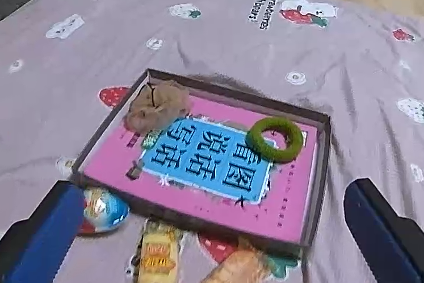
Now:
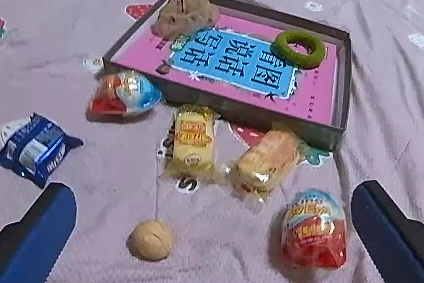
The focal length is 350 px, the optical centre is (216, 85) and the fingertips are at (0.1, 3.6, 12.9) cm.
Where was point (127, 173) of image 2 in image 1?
out of view
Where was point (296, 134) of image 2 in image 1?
[261, 252]
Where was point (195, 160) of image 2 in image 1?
out of view
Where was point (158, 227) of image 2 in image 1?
out of view
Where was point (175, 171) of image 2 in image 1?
out of view
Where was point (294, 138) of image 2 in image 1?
[259, 257]
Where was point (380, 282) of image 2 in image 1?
out of view
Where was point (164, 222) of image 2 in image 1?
out of view
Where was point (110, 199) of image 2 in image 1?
out of view
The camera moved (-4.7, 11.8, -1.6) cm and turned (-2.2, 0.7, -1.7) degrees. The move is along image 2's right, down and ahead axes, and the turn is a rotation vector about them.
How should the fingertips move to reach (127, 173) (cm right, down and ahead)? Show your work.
In image 1: out of view, so can't triangulate
Depth by eye ≈ 32.9 cm
Right of the camera ≈ -8.7 cm
Down from the camera ≈ 8.6 cm
From the fingertips = (right, down, depth) − fingertips = (-8.7, 8.6, 32.9) − (0.1, 3.6, 12.9) = (-8.8, 5.0, 20.0) cm
Between the fingers? no
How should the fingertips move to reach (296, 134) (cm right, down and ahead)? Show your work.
In image 1: (261, 252)
Lens distortion: too large to triangulate
Depth by eye ≈ 36.8 cm
Right of the camera ≈ 8.6 cm
Down from the camera ≈ 5.3 cm
From the fingertips = (right, down, depth) − fingertips = (8.6, 5.3, 36.8) − (0.1, 3.6, 12.9) = (8.5, 1.7, 23.9) cm
Between the fingers? no
